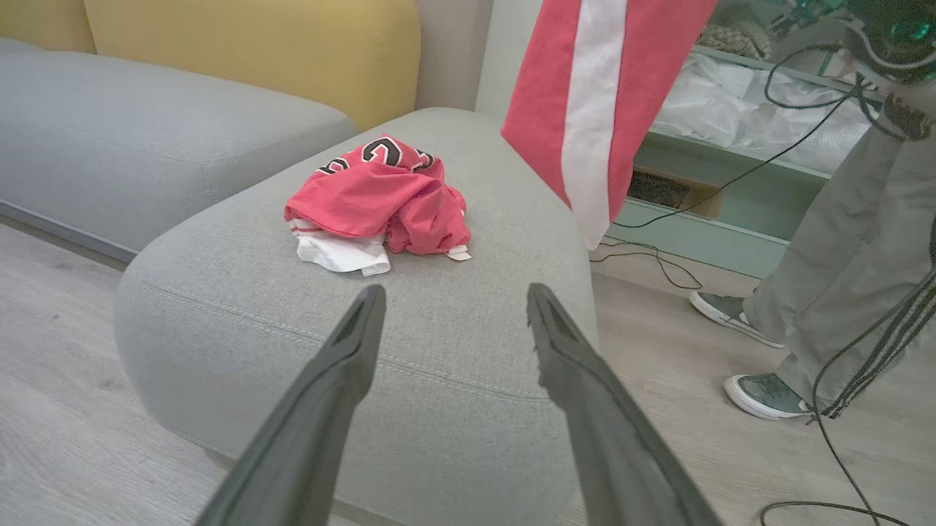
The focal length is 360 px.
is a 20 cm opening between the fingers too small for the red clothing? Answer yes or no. no
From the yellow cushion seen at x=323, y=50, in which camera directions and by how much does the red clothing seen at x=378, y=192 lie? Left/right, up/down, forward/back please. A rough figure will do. 31 cm to the right, 51 cm down, 64 cm back
